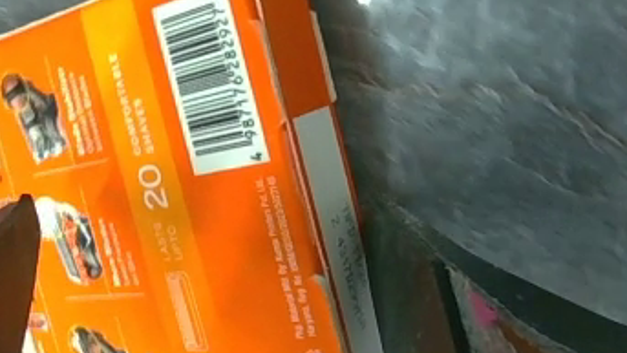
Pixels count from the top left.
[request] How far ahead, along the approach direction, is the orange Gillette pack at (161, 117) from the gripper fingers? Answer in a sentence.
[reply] In the gripper's forward direction, the gap from the tips to the orange Gillette pack measures 16mm.
